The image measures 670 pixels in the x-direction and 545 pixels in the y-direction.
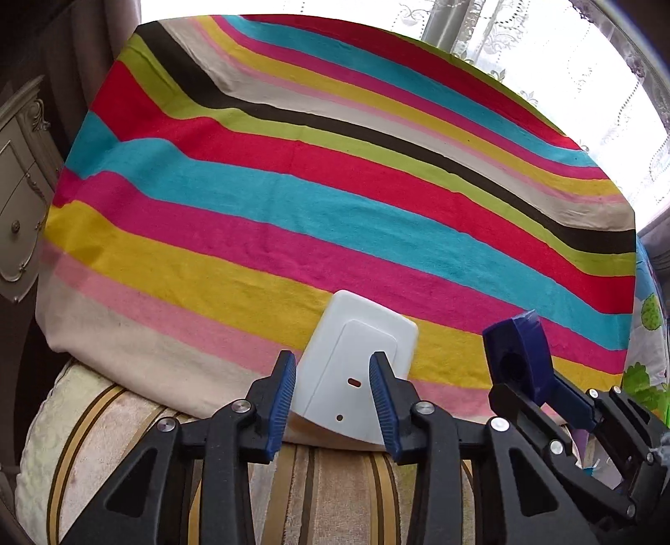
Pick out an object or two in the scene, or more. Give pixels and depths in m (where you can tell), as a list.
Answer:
- striped cloth (292,201): 0.214 m
- cream carved cabinet (21,201)
- white rectangular wall-switch plate (356,356): 0.135 m

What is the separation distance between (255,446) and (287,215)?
0.178 m

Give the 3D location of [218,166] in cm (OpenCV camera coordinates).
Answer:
(-11.3, -12.3, 22.1)

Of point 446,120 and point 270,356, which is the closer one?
point 270,356

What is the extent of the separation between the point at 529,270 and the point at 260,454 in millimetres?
314

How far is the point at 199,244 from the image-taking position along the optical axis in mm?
181

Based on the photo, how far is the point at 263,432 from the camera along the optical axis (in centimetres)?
7.0

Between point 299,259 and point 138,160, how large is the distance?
7.87 inches

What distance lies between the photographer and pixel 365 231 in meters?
0.211

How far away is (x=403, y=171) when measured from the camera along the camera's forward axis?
0.262 metres

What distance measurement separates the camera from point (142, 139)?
0.191 metres

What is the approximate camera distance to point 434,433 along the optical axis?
63 mm

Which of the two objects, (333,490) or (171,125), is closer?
(333,490)

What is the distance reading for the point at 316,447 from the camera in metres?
0.127

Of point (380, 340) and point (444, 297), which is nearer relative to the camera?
point (380, 340)

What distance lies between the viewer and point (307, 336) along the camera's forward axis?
6.44 inches

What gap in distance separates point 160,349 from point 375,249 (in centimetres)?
17.6

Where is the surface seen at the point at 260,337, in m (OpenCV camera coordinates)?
(-0.044, 0.031, 0.158)
